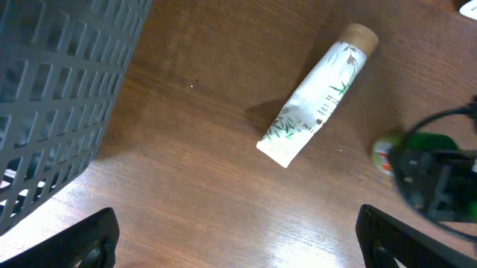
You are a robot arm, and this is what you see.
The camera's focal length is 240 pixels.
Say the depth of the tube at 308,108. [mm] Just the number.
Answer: 336
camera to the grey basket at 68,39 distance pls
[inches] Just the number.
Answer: 7.0
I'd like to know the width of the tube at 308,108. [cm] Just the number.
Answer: 5.9
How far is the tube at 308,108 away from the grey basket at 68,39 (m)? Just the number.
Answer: 0.275
